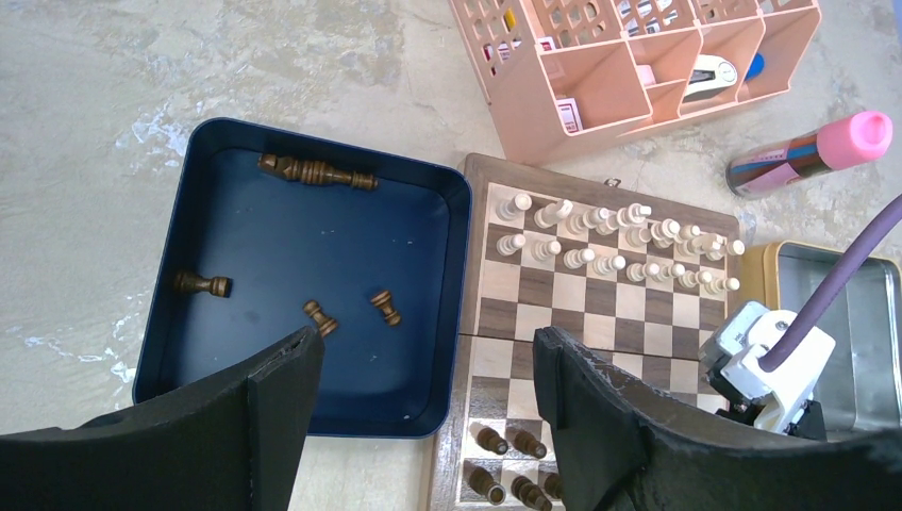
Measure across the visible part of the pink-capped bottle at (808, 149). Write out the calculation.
Actual size ≈ 3.7 cm
Opposite edges: (804, 136), (817, 175)
Apparent size = √((817 - 804)² + (175 - 136)²) = 41 px
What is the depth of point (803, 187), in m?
0.523
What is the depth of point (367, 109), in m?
0.367
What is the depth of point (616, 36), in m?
0.352
